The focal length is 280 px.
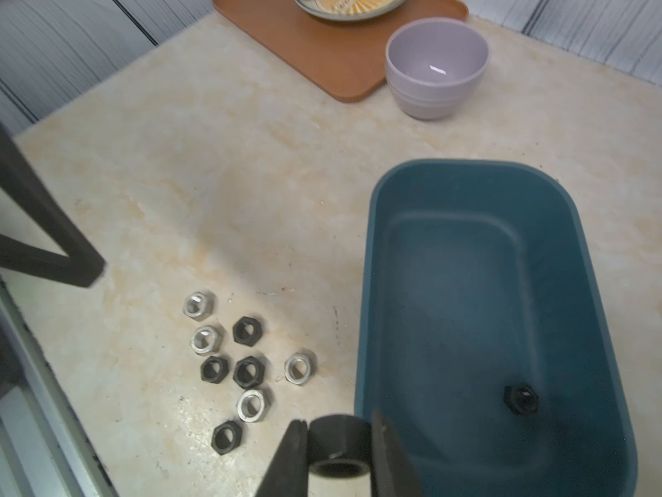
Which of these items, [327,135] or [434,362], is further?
[327,135]

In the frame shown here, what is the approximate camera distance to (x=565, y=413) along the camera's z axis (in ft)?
0.632

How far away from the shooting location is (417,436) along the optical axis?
8.31 inches

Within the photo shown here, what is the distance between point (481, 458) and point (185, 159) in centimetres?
43.3

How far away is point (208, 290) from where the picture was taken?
292 millimetres

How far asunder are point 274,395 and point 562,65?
0.517 meters

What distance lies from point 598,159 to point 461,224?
0.178 meters

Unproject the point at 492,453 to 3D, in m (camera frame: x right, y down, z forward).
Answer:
(0.124, 0.146, 0.200)

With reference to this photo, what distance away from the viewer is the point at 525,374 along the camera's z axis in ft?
0.725

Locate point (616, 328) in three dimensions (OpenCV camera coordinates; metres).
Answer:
(0.248, 0.065, 0.229)

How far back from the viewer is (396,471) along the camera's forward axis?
2.53 inches

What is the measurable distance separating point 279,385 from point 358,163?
242 mm

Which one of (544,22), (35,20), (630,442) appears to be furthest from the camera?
(35,20)

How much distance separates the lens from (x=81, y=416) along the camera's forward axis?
9.88 inches

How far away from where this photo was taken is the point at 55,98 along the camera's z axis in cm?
49.1

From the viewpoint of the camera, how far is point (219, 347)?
26.3cm

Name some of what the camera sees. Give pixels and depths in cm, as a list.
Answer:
- black nut (339,447): 7.8 cm
- lone nut (519,398): 20.8 cm
- box (367,266): 20.7 cm

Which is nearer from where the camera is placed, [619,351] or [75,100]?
[619,351]
